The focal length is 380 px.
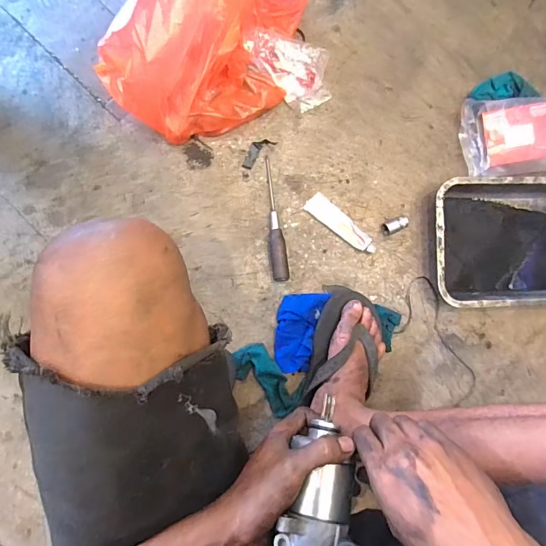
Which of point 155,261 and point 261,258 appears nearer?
point 155,261

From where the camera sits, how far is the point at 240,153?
25.70 inches

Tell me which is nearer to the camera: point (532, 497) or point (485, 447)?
point (532, 497)

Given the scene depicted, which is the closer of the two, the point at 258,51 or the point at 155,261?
the point at 155,261

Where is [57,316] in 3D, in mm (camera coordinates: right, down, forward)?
(-140, 28, 245)

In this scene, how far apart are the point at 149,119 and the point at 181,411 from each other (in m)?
0.480

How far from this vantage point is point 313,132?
67.0cm

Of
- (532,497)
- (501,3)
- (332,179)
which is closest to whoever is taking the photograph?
(532,497)

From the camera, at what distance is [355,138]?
26.77 inches

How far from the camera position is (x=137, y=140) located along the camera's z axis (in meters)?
0.634

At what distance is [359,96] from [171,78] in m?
0.330

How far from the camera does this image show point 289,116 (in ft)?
2.185

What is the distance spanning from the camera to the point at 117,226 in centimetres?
26.4

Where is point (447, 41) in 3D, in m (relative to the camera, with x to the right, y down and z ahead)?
(0.336, -0.446, 0.728)

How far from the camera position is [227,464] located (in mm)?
338

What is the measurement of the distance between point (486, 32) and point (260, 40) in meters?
0.460

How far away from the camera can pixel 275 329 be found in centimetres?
63.3

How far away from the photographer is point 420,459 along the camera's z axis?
276 millimetres

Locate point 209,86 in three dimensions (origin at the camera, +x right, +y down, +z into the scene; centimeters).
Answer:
(-10.4, -30.8, 62.4)

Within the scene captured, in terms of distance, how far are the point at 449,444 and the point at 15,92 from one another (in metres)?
0.777

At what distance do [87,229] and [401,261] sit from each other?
0.540 m

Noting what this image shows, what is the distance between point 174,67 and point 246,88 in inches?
4.86

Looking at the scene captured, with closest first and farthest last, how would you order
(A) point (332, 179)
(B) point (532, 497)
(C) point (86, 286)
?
(C) point (86, 286)
(B) point (532, 497)
(A) point (332, 179)
